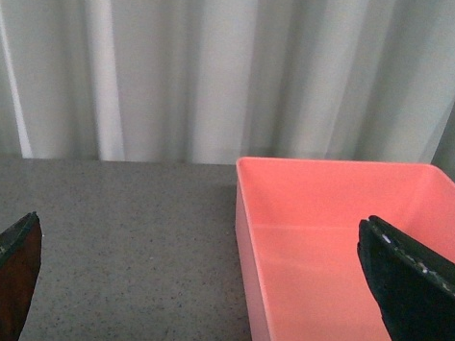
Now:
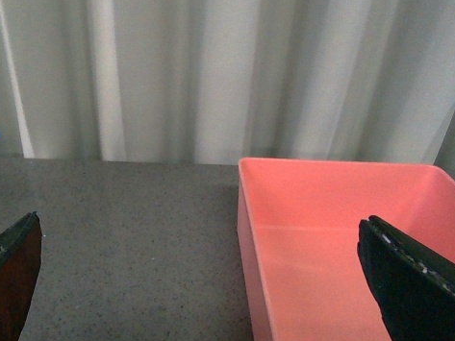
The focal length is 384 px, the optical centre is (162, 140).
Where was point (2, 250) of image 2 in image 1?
on the gripper
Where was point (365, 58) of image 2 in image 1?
[362, 57]
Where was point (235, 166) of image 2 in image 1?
[233, 166]
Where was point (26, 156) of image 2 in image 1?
[25, 156]
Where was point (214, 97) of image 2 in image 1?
[212, 97]
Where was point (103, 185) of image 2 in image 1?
[101, 185]
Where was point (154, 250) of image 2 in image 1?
[152, 249]
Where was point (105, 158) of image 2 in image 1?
[103, 158]
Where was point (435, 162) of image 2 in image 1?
[432, 162]
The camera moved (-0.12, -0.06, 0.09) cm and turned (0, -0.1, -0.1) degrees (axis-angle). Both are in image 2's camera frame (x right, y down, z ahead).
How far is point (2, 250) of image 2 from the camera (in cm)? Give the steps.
Same point in image 1: it moves with the camera, so can't triangulate
Estimated depth ≈ 8.3 cm
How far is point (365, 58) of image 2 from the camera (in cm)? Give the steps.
Same point in image 1: (362, 57)
Lens distortion: small
Without the rotation = (362, 57) rotated by (0, 0.1, 0.1) degrees = (363, 57)
Shift in x = 363 - 365 = -2 px, too small to triangulate
Estimated depth ≈ 57.4 cm
